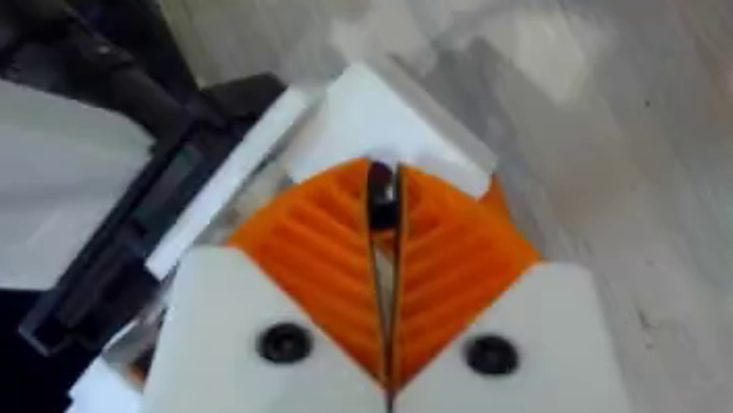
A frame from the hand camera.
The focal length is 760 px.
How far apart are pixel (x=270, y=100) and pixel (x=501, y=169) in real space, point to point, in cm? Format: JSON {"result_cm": 19.2}
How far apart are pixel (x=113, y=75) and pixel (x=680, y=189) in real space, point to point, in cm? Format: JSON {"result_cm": 26.6}
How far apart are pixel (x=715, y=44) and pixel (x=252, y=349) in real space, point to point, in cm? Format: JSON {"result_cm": 28.8}
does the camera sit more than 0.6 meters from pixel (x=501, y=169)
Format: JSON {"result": false}
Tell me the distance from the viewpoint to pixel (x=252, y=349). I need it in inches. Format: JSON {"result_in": 5.7}
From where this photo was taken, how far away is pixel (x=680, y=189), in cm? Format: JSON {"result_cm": 36.5}
